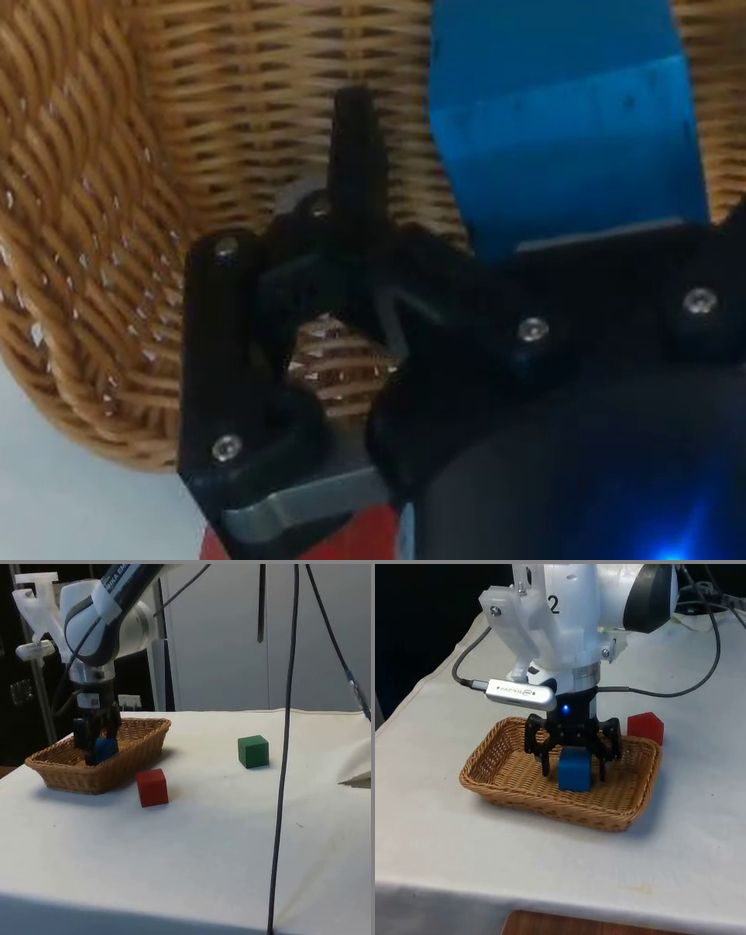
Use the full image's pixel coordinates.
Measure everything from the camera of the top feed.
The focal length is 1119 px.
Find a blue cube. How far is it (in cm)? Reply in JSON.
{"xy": [564, 105], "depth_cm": 21.4}
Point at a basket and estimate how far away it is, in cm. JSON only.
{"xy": [62, 58], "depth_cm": 24.3}
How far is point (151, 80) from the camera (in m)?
0.27
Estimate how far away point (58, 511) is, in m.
0.40
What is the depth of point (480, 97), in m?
0.22
